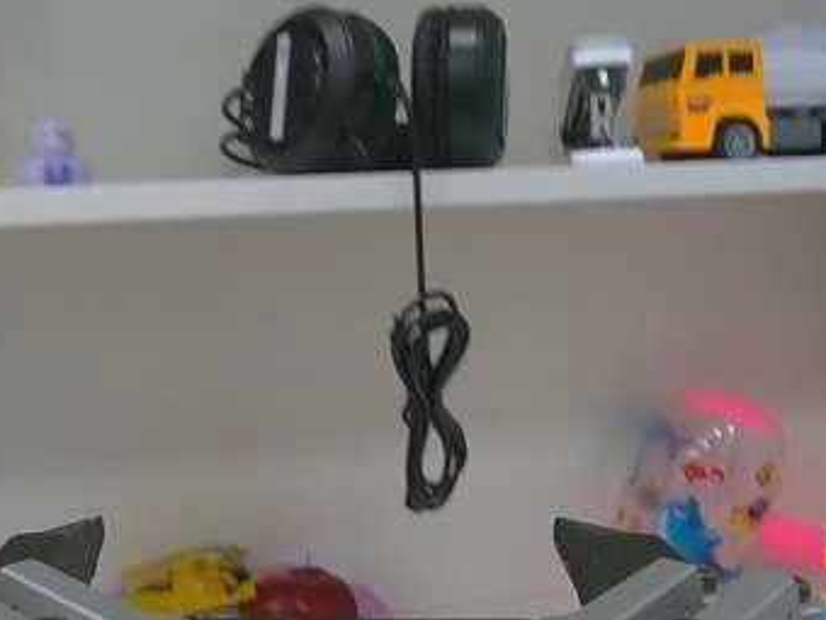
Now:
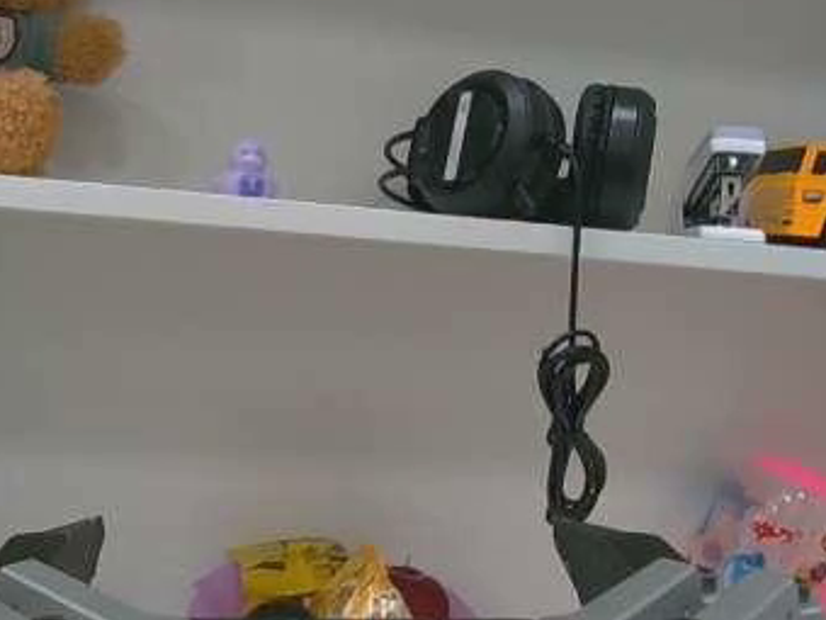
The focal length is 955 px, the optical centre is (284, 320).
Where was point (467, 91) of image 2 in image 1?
[285, 34]
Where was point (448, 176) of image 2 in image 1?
[274, 133]
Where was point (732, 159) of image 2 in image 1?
[601, 73]
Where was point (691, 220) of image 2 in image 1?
[569, 145]
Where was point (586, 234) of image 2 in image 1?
[433, 180]
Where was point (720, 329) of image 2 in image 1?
[627, 260]
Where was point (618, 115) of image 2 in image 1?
[456, 40]
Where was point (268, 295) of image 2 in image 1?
[126, 288]
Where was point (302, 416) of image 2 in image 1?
[183, 416]
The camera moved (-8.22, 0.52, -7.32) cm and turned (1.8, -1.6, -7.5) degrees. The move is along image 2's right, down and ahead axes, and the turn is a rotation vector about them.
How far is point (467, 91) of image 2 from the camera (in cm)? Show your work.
In image 1: (285, 34)
Lens distortion: small
With the camera's turn undone = (285, 34) rotated by (-1.8, 1.6, 7.5) degrees = (347, 70)
Disparity in x = 347 - 467 = -120 px
Pixels from centre = 347 - 284 = 63 px
Depth = (focal length * move right - pixels from centre * move ahead) / disparity = (955 * (-8.22) - 63 * (-7.32)) / (-120) = (-7850.1 - (-461.16)) / (-120) = -7388.94 / (-120) = 61.6 cm
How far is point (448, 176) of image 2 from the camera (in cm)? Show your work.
In image 1: (274, 133)
Lens distortion: small
With the camera's turn undone = (274, 133) rotated by (-1.8, 1.6, 7.5) degrees = (323, 166)
Disparity in x = 323 - 448 = -125 px
Pixels from centre = 323 - 284 = 39 px
Depth = (focal length * move right - pixels from centre * move ahead) / disparity = (955 * (-8.22) - 39 * (-7.32)) / (-125) = (-7850.1 - (-285.48)) / (-125) = -7564.62 / (-125) = 60.5 cm
